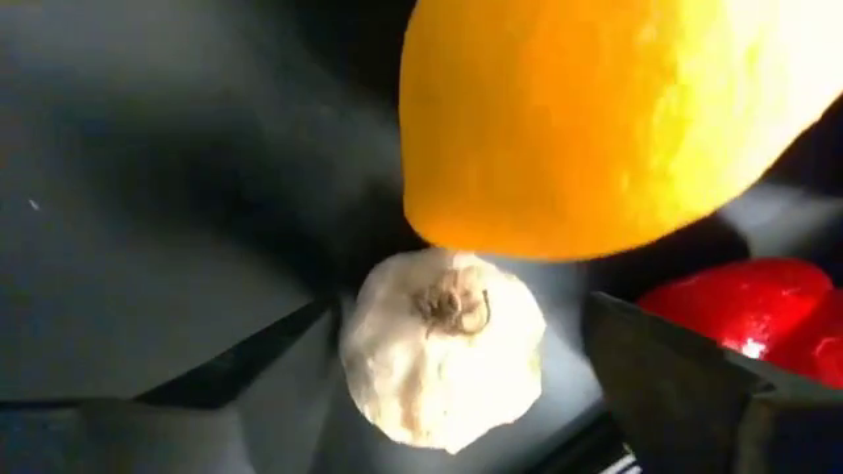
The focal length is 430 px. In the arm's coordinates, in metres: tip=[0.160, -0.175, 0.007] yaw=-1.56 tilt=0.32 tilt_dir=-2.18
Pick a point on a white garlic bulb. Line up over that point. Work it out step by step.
White garlic bulb: pixel (441, 345)
Where the gripper would land: (470, 310)
Error right in the picture ≈ -0.011 m
Error up in the picture ≈ 0.003 m
Picture right, in the arm's axes = (cos(yaw), sin(yaw)) = (cos(-1.56), sin(-1.56)) = (0.011, -1.000)
Picture up, in the arm's axes = (-sin(yaw), cos(yaw)) = (1.000, 0.011)
Move = error right × picture right + error up × picture up = -0.011 × (0.011, -1.000) + 0.003 × (1.000, 0.011) = (0.003, 0.011) m
Target = tip + move = (0.160, -0.175) + (0.003, 0.011) = (0.163, -0.164) m
Length of the move = √(0.003² + 0.011²) = 0.011 m
Lined up already (within 0.02 m)? 0.011 < 0.02, so yes
